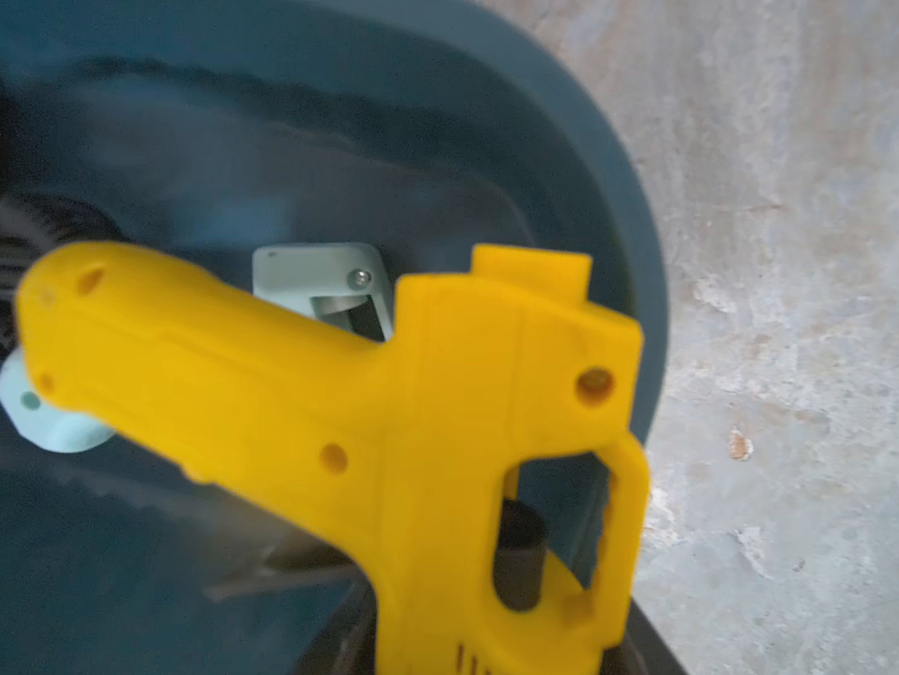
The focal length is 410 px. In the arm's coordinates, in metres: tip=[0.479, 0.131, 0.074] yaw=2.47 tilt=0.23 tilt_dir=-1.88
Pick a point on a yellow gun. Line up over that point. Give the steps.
Yellow gun: at (375, 441)
Spot straight below the gripper: (500, 448)
Gap right in the picture ≈ -0.017 m
Gap up in the picture ≈ 0.042 m
Picture right, in the arm's axes = (cos(yaw), sin(yaw)) = (cos(2.47), sin(2.47)) = (-0.783, 0.622)
Picture up, in the arm's axes = (-sin(yaw), cos(yaw)) = (-0.622, -0.783)
Move = gap right × picture right + gap up × picture up = -0.017 × (-0.783, 0.622) + 0.042 × (-0.622, -0.783) = (-0.013, -0.043) m
New position = tip + move = (0.479, 0.131) + (-0.013, -0.043) = (0.466, 0.088) m
Length of the move = √((-0.013)² + (-0.043)²) = 0.045 m
Lined up to begin with (within 0.02 m)? 0.045 ≥ 0.02, so no
